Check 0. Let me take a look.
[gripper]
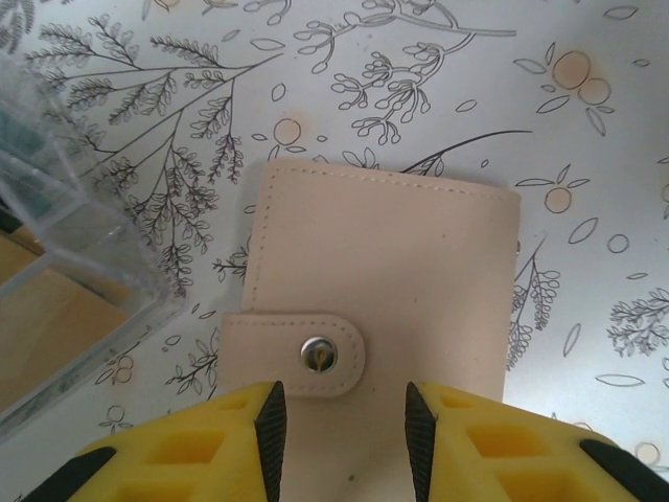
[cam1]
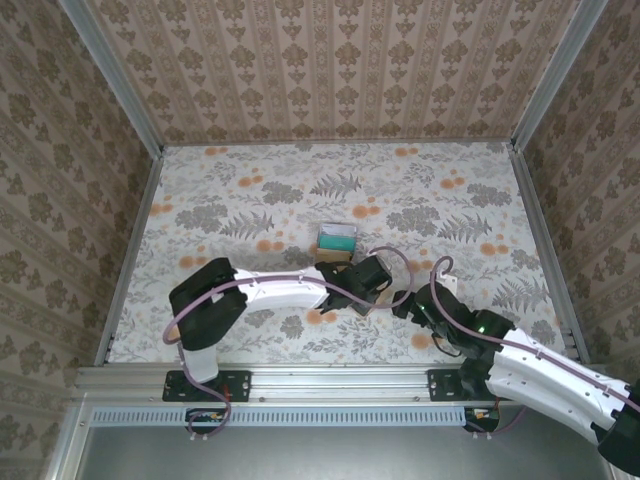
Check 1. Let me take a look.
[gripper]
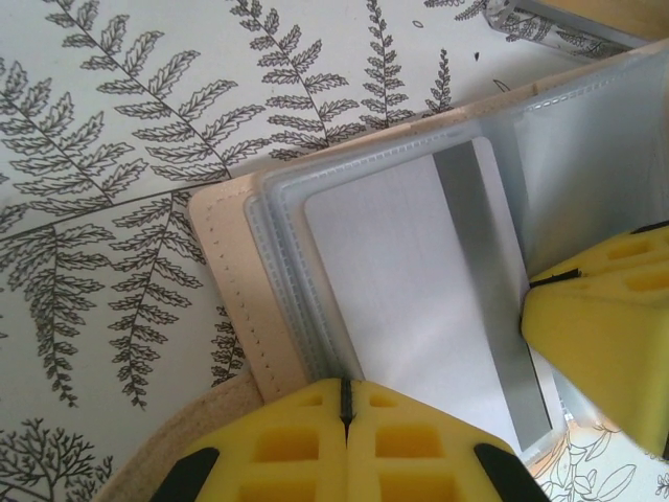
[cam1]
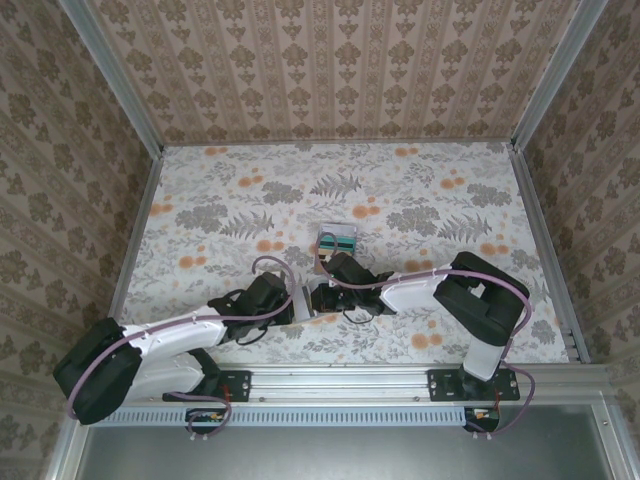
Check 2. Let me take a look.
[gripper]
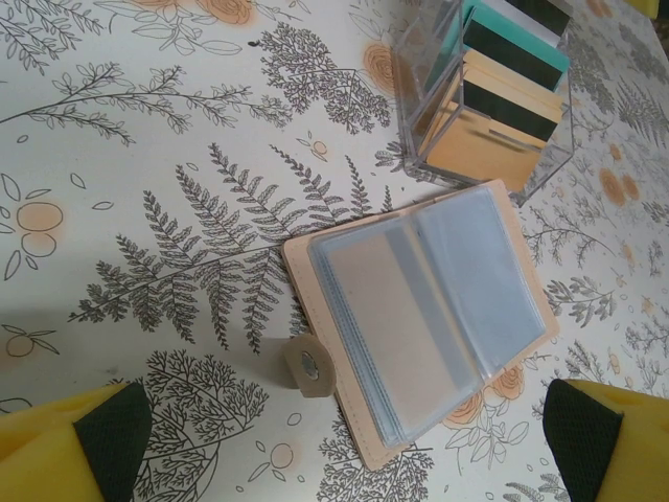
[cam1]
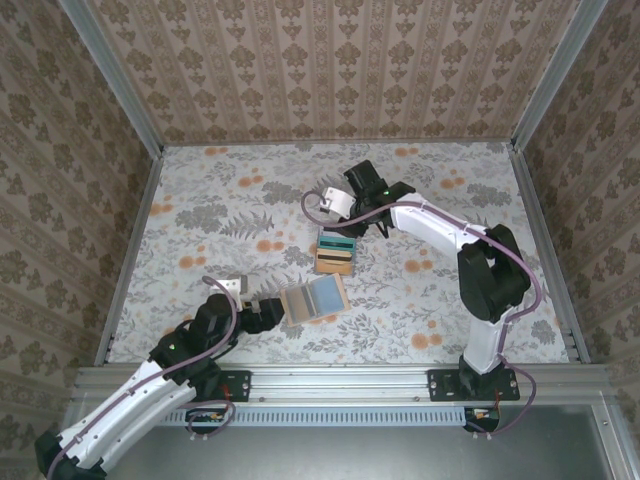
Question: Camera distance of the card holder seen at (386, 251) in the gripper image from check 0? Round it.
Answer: 12 cm

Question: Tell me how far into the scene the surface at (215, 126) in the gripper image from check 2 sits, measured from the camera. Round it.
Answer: 18 cm

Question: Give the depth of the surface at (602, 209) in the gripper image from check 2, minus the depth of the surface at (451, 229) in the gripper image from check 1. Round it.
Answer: 25 cm

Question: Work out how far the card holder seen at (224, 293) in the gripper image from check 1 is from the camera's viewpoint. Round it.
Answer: 9 cm

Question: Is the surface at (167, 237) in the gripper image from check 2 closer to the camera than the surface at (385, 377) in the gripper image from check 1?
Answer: Nope

